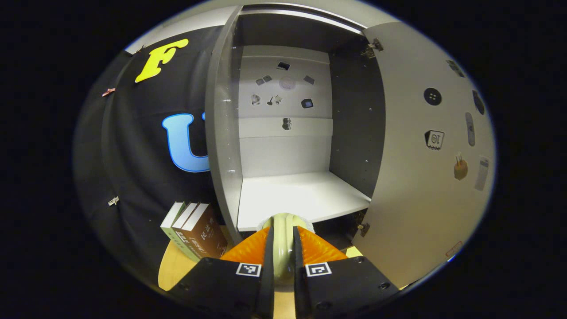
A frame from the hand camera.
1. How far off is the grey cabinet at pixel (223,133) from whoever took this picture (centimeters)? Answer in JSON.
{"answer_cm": 25.0}
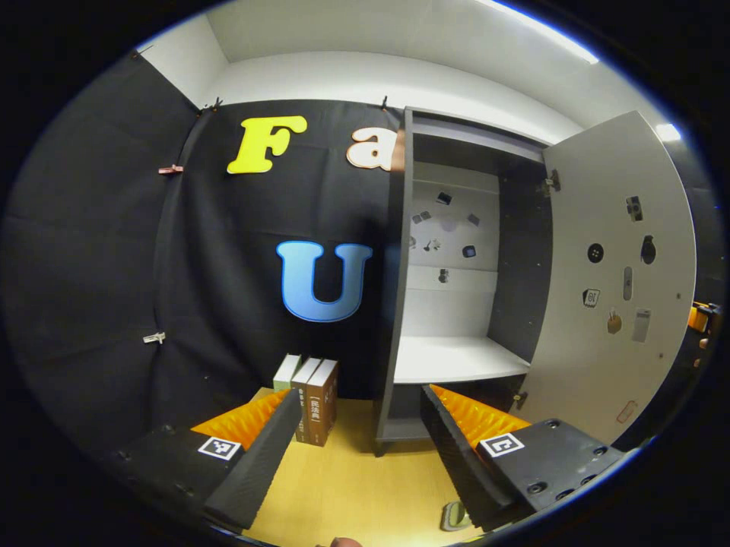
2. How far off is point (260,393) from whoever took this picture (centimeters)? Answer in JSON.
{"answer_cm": 79.1}
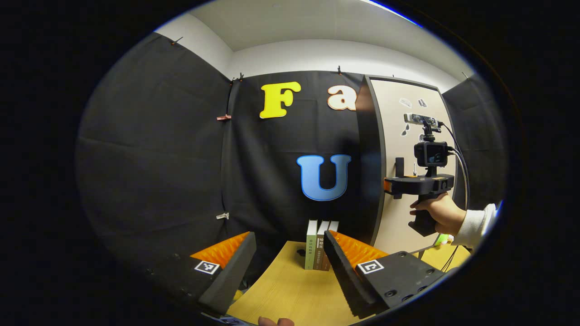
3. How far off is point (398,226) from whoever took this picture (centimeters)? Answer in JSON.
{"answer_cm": 38.4}
